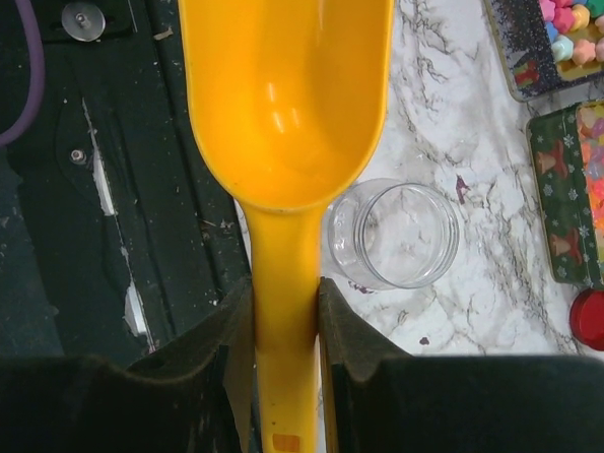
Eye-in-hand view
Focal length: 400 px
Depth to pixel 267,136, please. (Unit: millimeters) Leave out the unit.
132
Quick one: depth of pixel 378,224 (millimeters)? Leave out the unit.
357
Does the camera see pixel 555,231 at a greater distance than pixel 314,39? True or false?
true
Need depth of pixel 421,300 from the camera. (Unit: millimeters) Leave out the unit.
366
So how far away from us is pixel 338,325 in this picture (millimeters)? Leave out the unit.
97
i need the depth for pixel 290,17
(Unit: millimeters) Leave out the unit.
127
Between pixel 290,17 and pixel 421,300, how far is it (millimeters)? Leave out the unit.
297
